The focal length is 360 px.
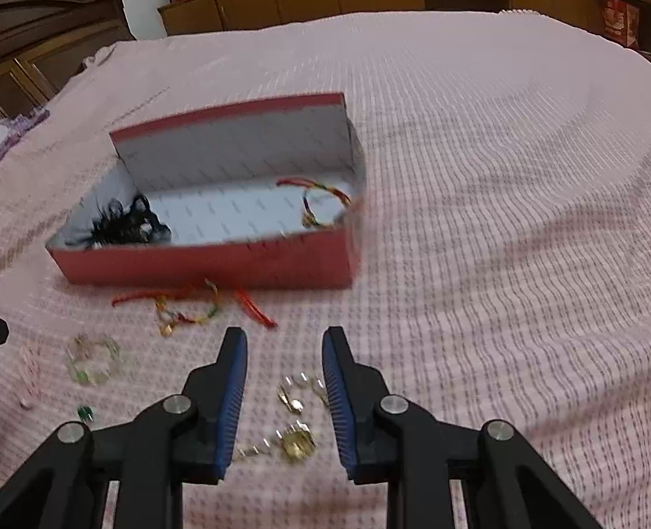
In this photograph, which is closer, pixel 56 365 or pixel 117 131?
pixel 56 365

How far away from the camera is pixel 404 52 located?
2.034 feet

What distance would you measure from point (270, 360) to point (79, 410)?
0.435 ft

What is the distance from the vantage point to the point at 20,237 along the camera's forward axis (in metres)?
0.334

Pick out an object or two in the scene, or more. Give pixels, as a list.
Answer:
- braided bracelet (325, 201)

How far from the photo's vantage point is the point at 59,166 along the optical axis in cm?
50.8

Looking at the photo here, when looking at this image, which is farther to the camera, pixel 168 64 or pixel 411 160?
pixel 168 64

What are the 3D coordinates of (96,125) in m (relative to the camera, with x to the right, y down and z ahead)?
(-0.500, -0.307, 0.632)

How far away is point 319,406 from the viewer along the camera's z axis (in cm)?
18.4

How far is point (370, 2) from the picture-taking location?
1699 millimetres

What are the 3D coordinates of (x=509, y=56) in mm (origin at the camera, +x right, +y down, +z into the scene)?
(383, -404, 562)

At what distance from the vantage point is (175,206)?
356 mm

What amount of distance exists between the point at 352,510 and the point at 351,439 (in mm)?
89

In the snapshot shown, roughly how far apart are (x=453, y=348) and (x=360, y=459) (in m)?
0.143

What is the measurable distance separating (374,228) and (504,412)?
16.9 centimetres

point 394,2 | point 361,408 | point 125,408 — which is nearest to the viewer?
point 361,408

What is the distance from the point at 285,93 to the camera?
1.743 feet

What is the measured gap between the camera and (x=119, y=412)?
0.594ft
